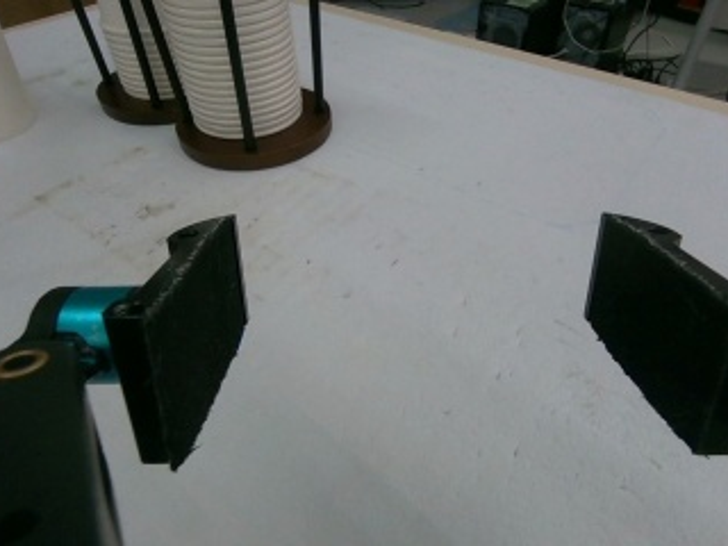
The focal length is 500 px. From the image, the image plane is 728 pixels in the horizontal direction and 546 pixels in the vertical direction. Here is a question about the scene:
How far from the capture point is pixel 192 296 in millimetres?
87

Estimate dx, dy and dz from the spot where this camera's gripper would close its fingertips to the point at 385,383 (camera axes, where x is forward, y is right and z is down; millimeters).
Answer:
(91, -3, 39)

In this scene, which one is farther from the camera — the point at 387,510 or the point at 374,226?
the point at 374,226

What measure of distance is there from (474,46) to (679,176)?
0.239 m

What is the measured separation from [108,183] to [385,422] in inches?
9.40

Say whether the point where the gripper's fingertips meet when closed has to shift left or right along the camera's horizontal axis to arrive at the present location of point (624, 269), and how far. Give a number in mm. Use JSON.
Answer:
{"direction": "right", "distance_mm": 41}

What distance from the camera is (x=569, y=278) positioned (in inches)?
9.55

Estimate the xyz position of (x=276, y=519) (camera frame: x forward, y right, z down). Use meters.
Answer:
(0.167, -0.029, 0.083)

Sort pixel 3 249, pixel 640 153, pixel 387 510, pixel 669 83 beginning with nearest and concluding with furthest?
pixel 387 510 < pixel 3 249 < pixel 640 153 < pixel 669 83

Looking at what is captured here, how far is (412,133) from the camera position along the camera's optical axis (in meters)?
0.349

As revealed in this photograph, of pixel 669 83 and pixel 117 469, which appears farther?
pixel 669 83

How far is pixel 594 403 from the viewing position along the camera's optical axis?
193mm

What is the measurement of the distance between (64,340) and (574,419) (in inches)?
6.90

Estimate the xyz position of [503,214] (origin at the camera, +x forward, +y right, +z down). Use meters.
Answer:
(0.280, 0.080, -0.033)

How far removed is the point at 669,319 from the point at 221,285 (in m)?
0.085

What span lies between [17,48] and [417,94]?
15.72 inches

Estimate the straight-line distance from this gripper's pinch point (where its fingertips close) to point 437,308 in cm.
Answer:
12.2

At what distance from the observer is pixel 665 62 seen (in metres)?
1.789

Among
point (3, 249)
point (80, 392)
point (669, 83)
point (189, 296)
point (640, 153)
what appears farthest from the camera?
point (669, 83)

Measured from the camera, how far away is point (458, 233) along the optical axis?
0.270m

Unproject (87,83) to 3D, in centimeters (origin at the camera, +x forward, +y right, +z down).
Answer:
(42.6, -23.6, -16.2)

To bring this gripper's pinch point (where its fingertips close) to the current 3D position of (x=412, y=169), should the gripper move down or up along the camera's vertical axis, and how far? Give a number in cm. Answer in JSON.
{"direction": "up", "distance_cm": 7.3}

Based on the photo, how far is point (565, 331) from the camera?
0.220 meters

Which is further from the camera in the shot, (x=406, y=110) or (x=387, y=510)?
(x=406, y=110)

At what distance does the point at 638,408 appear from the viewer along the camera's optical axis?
0.191 metres

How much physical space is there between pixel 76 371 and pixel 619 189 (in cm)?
30.5

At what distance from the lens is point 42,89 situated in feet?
1.371
